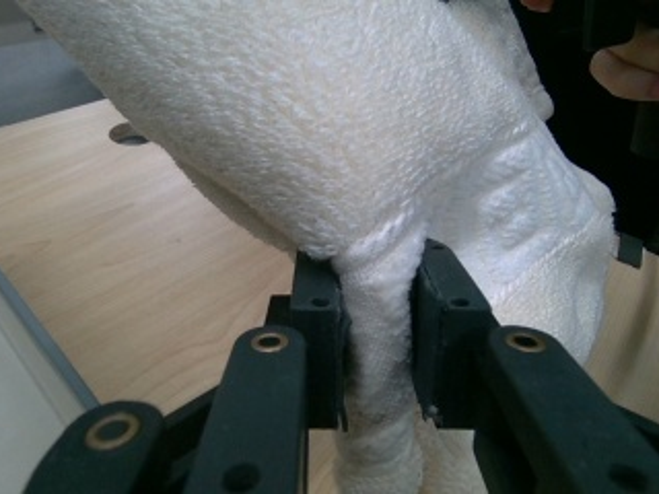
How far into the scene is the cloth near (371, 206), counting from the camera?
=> 8.4 centimetres.
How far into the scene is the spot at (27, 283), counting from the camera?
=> 30.7 centimetres.
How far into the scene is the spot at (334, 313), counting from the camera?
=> 7.4 centimetres.
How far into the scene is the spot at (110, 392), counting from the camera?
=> 25.8 centimetres.
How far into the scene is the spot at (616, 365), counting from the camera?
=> 31.7 centimetres.
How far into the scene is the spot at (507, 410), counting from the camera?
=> 6.2 centimetres.
